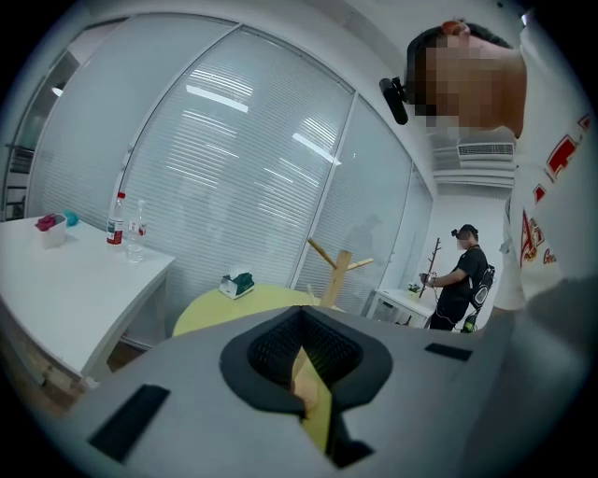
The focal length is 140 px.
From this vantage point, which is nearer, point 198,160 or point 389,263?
point 198,160

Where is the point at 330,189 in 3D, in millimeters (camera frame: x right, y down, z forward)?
(209, -305, 886)

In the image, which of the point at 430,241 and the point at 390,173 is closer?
the point at 390,173

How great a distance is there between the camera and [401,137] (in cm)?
116.2

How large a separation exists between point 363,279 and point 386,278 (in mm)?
428

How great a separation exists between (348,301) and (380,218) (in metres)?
0.801

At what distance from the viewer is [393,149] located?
114.0 centimetres

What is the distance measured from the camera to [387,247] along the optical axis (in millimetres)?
1298

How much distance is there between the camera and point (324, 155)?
830 mm

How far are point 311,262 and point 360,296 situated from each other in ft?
2.389

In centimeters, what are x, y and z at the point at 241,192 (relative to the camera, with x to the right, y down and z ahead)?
(-28.7, -22.1, 66.9)

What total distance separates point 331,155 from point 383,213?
2.397 ft

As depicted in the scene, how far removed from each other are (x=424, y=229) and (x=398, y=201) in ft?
3.428

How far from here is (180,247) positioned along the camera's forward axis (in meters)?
0.575

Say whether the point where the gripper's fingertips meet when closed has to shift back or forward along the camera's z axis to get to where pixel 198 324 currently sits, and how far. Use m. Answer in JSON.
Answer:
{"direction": "forward", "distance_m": 0.207}

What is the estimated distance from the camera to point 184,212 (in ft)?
1.835

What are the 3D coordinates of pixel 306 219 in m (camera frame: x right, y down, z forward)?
(0.053, -0.102, 0.858)

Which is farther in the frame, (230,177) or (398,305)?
(398,305)

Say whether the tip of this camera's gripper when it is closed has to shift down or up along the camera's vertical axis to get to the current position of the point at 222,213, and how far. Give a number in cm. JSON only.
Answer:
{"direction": "up", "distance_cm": 16.8}

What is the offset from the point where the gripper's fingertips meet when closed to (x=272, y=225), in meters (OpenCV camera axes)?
(-0.152, -0.115, 0.662)

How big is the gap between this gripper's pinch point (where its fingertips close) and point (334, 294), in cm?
12.3

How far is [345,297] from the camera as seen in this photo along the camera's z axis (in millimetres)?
1142

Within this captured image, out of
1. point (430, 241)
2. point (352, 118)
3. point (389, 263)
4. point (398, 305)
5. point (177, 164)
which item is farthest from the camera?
point (430, 241)

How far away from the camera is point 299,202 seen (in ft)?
2.676

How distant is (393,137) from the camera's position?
1.124 m

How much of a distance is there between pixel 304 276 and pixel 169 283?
0.789 m

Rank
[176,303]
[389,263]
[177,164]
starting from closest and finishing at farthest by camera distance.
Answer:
[177,164], [176,303], [389,263]
